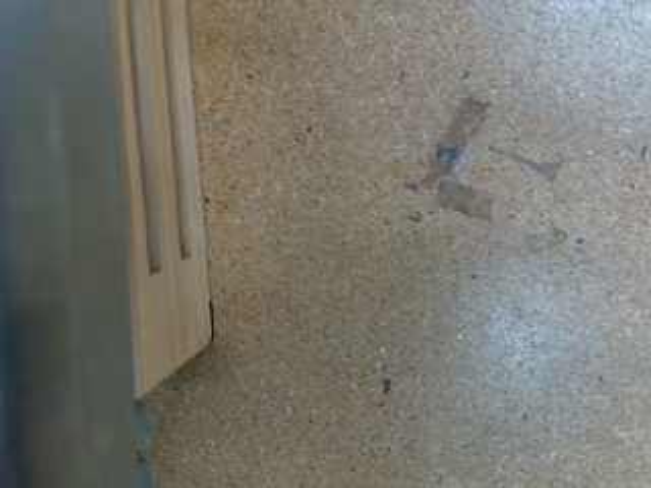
Query: Would you say the spot at (603, 342) lies more than 400 millimetres from where the camera is?
Result: No.
Query: What distance separates the spot at (454, 190) from the camera? Roughly is fine.
Result: Approximately 253 millimetres.
Query: Taking 120 millimetres as the threshold, is the spot at (277, 271) beyond it from the camera?
Result: Yes.
Query: Quick one: depth of the spot at (381, 232)? Roughly is fine.
Result: Approximately 263 millimetres.
Query: From this vantage point, how far off is the spot at (562, 354)? Roughly is fine.
Result: The depth is 255 millimetres.
Query: Camera-to-spot at (456, 312) range? Roughly is fine.
Result: Roughly 262 millimetres from the viewpoint.
Query: How far off is the spot at (491, 308) from whoever took this picture? Roughly is fine.
Result: It's about 258 millimetres away.
Query: Tell me how far it is between the spot at (456, 312) and the spot at (381, 232). Roughly is fine.
Result: They're about 46 millimetres apart.
